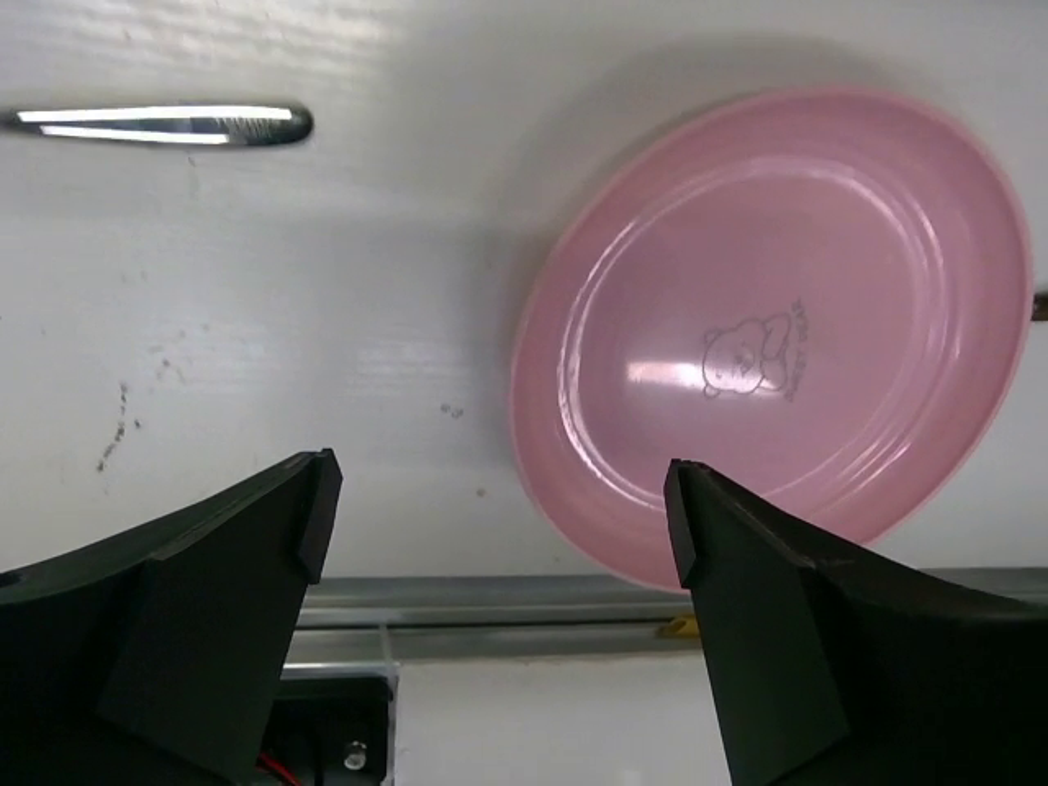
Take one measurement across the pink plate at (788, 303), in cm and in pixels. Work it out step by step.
Actual span ≈ 19.6 cm
Edge pixels: (511, 394), (1030, 264)
Apparent span = sqrt((1030 - 511)^2 + (394 - 264)^2) = 535 px
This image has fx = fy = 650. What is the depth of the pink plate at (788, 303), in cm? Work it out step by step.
Depth = focal length * actual span / apparent span = 650 * 19.6 / 535 = 23.8 cm
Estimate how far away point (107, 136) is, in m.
0.193
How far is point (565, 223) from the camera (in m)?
0.225
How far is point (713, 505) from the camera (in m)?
0.121
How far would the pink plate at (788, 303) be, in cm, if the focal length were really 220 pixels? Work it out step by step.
Depth = focal length * actual span / apparent span = 220 * 19.6 / 535 = 8.1 cm
